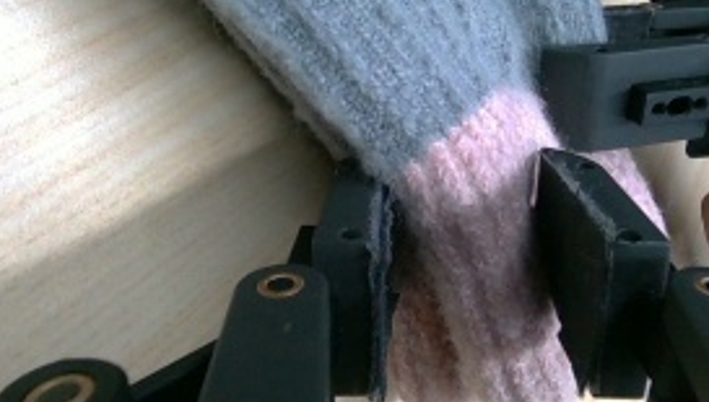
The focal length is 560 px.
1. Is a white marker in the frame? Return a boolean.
False
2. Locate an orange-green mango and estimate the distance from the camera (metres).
I can't tell, because I don't see any orange-green mango.
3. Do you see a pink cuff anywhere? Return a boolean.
True
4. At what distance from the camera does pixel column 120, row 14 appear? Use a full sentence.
In this image, the depth of pixel column 120, row 14 is roughly 0.099m.
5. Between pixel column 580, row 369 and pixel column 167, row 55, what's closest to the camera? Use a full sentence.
Between pixel column 580, row 369 and pixel column 167, row 55, the one that comes first in depth is pixel column 580, row 369.
